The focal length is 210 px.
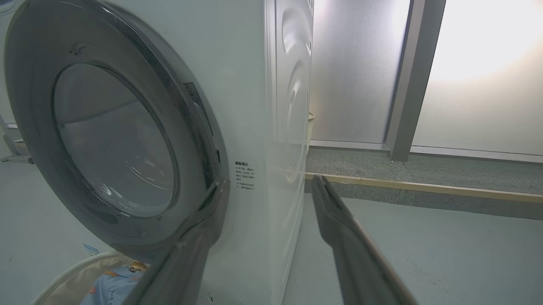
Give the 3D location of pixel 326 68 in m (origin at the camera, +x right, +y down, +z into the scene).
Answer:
(0.314, -0.465, 1.167)

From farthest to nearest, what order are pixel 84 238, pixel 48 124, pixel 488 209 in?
pixel 488 209 → pixel 84 238 → pixel 48 124

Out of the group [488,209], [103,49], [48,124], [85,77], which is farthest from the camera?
[488,209]

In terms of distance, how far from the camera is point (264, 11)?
0.237 m

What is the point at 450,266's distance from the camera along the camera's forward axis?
2.198 ft

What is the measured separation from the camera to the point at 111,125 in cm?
42.9

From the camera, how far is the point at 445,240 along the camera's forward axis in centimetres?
77.1

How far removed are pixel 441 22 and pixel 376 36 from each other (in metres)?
0.274

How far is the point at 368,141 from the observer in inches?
49.64

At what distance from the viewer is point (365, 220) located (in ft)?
2.896

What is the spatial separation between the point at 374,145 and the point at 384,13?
2.265 feet

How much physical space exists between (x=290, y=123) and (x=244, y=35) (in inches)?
7.76

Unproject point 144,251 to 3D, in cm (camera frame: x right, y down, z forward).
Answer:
(-26.1, 20.9, 42.4)

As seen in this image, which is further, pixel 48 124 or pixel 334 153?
pixel 334 153

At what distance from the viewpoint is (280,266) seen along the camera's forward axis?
488mm

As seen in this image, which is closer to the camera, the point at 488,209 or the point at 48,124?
the point at 48,124

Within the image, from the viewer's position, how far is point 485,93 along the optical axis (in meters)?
1.006

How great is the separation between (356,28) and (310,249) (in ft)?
3.557

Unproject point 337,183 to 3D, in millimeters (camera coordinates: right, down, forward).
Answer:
(328, 157, 1019)

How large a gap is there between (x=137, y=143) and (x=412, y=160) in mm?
1263

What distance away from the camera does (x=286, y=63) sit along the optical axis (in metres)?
0.339

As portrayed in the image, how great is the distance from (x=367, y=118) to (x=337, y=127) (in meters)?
0.175
